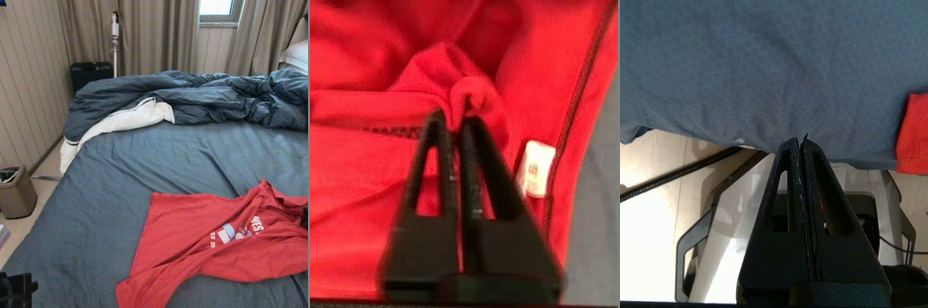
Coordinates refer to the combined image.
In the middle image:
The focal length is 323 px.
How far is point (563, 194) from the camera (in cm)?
15.2
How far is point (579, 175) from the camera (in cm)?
15.5
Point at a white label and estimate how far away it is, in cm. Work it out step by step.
Location: (536, 169)
Opposite edges: (529, 196), (541, 142)
Span in pixels = √((541 - 529)² + (196 - 142)²) = 55 px
True span ≈ 2.7 cm
Distance = focal length · true span / span in pixels = 323 · 2.7 / 55 = 15.9 cm
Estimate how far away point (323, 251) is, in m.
0.150
